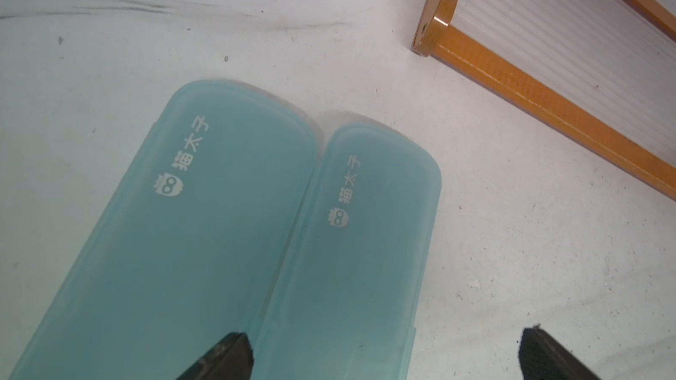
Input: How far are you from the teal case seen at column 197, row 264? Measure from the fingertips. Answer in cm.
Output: 8.3 cm.
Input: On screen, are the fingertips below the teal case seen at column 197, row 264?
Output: Yes.
